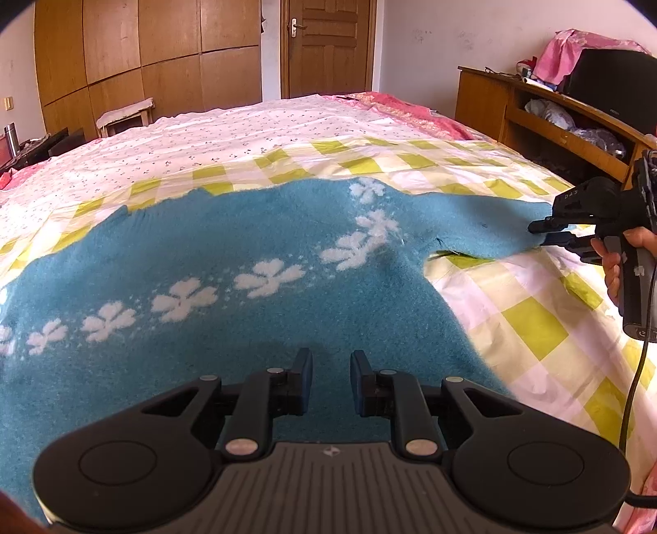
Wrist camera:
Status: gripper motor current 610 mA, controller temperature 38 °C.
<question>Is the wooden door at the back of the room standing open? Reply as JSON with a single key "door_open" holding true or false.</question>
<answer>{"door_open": false}</answer>
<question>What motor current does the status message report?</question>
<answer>610 mA</answer>
<question>In the actual world, the blue sweater @ (205, 255) is how far from the spot at pixel (277, 118)? Tell me briefly.</question>
<answer>Roughly 60.3 cm.</answer>
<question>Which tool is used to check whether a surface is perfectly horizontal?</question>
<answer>A spirit level</answer>
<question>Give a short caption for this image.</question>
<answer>Knit garment laid out on a bed</answer>
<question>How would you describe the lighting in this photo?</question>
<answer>Bright and fairly even</answer>
